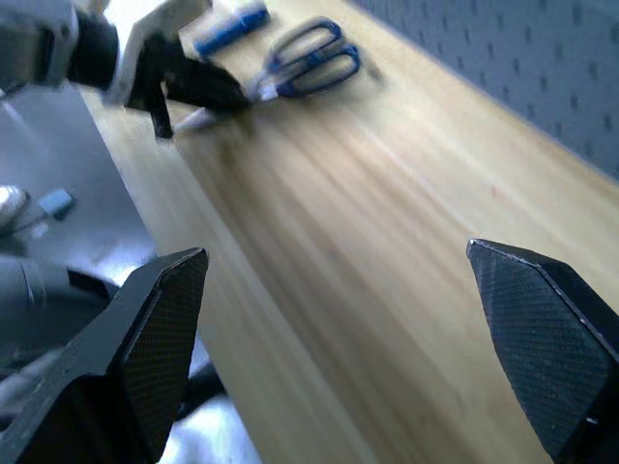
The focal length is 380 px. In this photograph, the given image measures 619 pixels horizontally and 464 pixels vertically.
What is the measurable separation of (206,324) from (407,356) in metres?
0.130

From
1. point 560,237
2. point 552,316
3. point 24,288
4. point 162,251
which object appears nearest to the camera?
point 552,316

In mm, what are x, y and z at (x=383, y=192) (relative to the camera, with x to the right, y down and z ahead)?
(58, -28, 274)

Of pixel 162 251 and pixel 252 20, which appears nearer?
pixel 162 251

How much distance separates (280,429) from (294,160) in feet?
0.626

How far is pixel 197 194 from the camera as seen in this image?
306 mm

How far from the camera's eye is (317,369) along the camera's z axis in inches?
8.81

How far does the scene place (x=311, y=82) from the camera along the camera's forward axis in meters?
0.340

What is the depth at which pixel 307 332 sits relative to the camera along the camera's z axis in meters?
0.236

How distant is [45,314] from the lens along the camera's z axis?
0.390 meters

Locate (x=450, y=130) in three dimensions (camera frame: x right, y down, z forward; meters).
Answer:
(0.113, -0.078, 0.291)

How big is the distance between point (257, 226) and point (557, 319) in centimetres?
22.7

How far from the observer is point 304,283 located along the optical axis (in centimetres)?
25.2

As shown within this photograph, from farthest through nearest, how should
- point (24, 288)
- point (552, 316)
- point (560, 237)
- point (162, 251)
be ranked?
point (24, 288) > point (162, 251) > point (560, 237) > point (552, 316)

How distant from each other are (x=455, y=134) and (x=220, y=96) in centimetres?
19.4

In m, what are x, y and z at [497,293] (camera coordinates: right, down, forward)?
(0.046, 0.015, 0.090)

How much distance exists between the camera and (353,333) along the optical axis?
0.756ft

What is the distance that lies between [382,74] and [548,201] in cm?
17.3

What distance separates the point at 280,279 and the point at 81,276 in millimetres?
294

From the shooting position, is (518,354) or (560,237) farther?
(560,237)

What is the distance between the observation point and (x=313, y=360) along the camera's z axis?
0.227 metres

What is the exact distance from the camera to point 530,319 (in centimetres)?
7.7
